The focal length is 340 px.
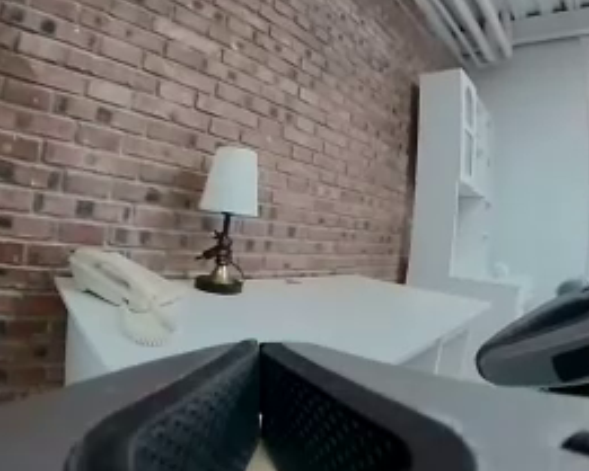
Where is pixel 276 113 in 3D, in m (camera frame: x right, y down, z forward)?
(-0.057, -0.418, 1.119)

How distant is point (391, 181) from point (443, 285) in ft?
1.989

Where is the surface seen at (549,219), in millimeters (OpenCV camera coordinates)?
(1977, -65, 2381)

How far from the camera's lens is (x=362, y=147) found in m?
1.543

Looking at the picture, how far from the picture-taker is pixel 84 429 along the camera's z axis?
55 mm

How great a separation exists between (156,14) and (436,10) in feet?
7.030

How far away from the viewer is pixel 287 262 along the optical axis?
1253mm

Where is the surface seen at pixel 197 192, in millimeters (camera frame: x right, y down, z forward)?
(-274, -119, 932)

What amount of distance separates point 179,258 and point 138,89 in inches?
18.61

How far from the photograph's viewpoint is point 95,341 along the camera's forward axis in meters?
0.431

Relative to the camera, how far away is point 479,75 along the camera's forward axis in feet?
8.740

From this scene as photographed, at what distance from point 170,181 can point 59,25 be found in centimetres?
48.3

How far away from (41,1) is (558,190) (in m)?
3.200

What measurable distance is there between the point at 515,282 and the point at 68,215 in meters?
1.889

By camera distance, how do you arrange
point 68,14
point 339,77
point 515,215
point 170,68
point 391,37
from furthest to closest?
point 515,215
point 391,37
point 339,77
point 170,68
point 68,14

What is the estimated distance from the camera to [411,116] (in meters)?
1.938

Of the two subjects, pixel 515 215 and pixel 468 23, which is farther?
pixel 515 215

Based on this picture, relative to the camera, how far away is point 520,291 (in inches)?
59.66

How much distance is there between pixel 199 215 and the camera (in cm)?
94.9

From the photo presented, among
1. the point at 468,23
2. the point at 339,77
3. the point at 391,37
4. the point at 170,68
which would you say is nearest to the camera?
the point at 170,68

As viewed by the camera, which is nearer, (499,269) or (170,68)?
(170,68)

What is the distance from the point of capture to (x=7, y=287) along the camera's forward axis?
59.7cm
